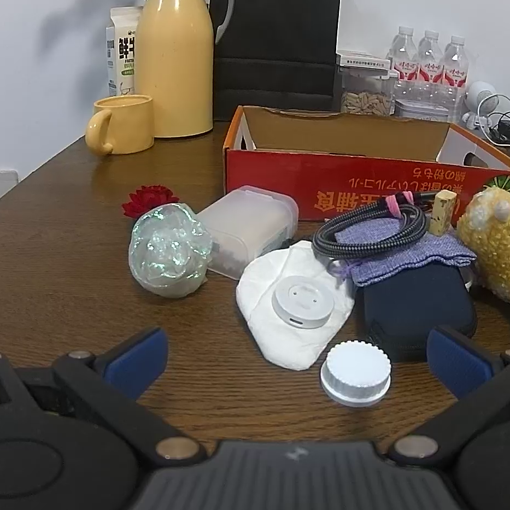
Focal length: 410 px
When painting this scene from back to front, would the yellow mug be painted after the white cap at (355, 371)?
(A) no
(B) yes
Answer: A
Because of the yellow mug, which side of the frame is the risky lane, left or right?
(A) right
(B) left
Answer: B
If I tell a helper to swap the white cap at (355, 371) with the yellow jug, in which direction would they carry the yellow jug across the image, right or left?
(A) left
(B) right
Answer: B
Which would need a bigger patch of clear table to be put down, the yellow jug or the white cap at (355, 371)?
(A) the white cap
(B) the yellow jug
Answer: B
If the camera can't move and both are equally far away, which of the yellow jug or the white cap at (355, 371) would need a more wide-angle setting to fill the picture?
(A) the white cap
(B) the yellow jug
Answer: B
Seen from behind a backlit sign showing this photo, does the white cap at (355, 371) appear to the left or right of the yellow mug?
(A) left
(B) right
Answer: A
